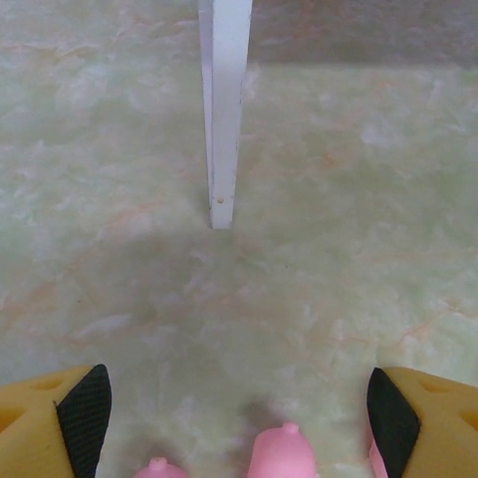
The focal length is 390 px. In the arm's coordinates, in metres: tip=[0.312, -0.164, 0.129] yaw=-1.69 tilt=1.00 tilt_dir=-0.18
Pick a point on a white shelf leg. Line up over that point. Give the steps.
White shelf leg: at (223, 19)
Spot straight below the gripper: (218, 404)
Offset right in the image ≈ -0.008 m
Offset up in the image ≈ 0.096 m
Image right, in the arm's axes = (cos(yaw), sin(yaw)) = (cos(-1.69), sin(-1.69)) = (-0.119, -0.993)
Image up, in the arm's axes = (-sin(yaw), cos(yaw)) = (0.993, -0.119)
Move = offset right · image right + offset up · image up = -0.008 · (-0.119, -0.993) + 0.096 · (0.993, -0.119) = (0.096, -0.003) m
Goal = tip + move = (0.312, -0.164) + (0.096, -0.003) = (0.408, -0.167) m
Distance to move = √(0.096² + (-0.003)²) = 0.096 m
Lined up already (within 0.02 m)? 0.096 ≥ 0.02, so no
